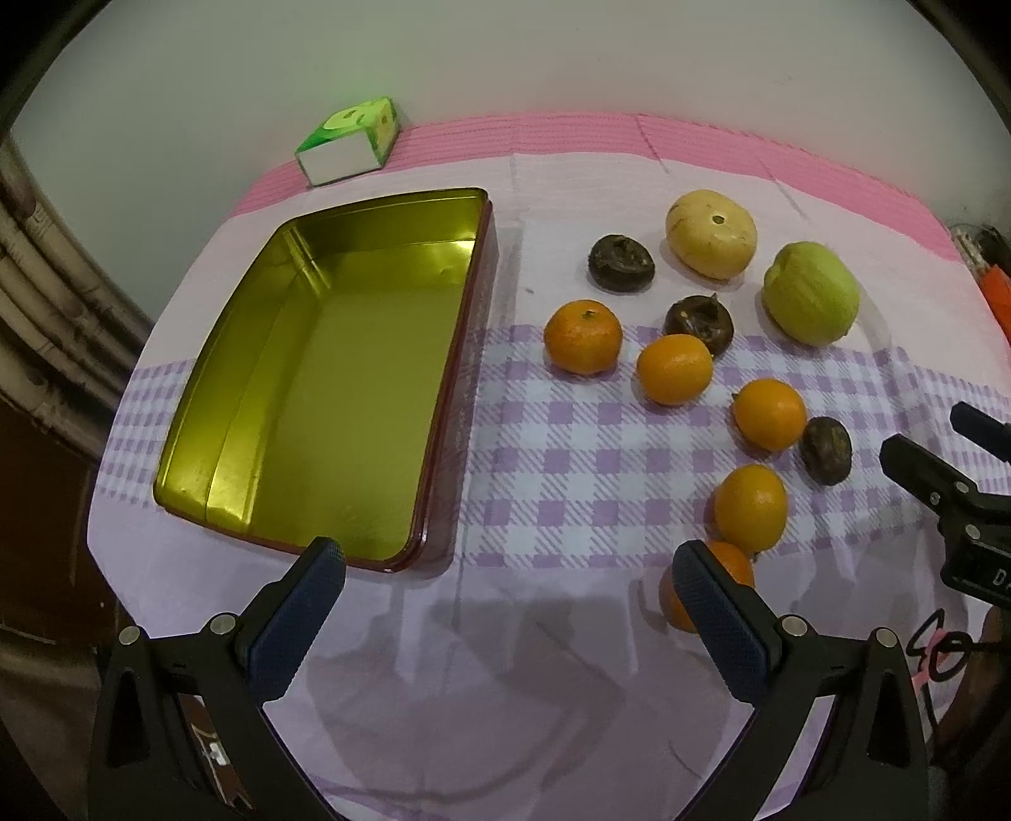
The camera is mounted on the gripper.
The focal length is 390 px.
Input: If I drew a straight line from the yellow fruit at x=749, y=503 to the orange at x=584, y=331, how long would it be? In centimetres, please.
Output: 11.2 centimetres
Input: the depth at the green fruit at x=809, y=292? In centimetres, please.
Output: 16.6 centimetres
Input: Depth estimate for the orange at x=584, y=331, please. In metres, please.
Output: 0.184 metres
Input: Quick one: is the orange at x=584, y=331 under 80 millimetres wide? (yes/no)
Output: yes
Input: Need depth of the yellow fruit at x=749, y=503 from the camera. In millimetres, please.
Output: 140 millimetres
